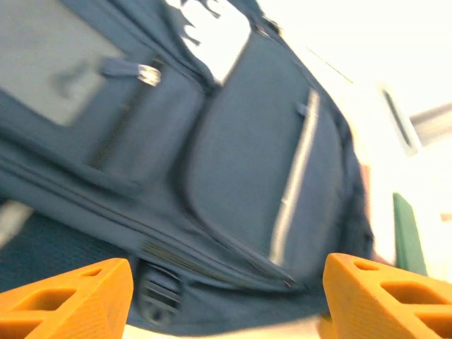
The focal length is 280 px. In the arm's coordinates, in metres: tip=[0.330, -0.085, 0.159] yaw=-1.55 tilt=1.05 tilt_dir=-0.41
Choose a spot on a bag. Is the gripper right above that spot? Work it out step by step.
Bag: at (247, 163)
Going straight down, the gripper lands at: (133, 280)
Gap right in the picture ≈ 0.082 m
Gap up in the picture ≈ 0.096 m
Picture right, in the arm's axes = (cos(yaw), sin(yaw)) = (cos(-1.55), sin(-1.55)) = (0.021, -1.000)
Picture up, in the arm's axes = (-sin(yaw), cos(yaw)) = (1.000, 0.021)
Move = gap right * picture right + gap up * picture up = 0.082 * (0.021, -1.000) + 0.096 * (1.000, 0.021) = (0.098, -0.080) m
Goal = tip + move = (0.330, -0.085) + (0.098, -0.080) = (0.428, -0.165) m
Length of the move = sqrt(0.098^2 + (-0.080)^2) = 0.127 m
Lined up (within 0.02 m)? 0.127 >= 0.02, so no
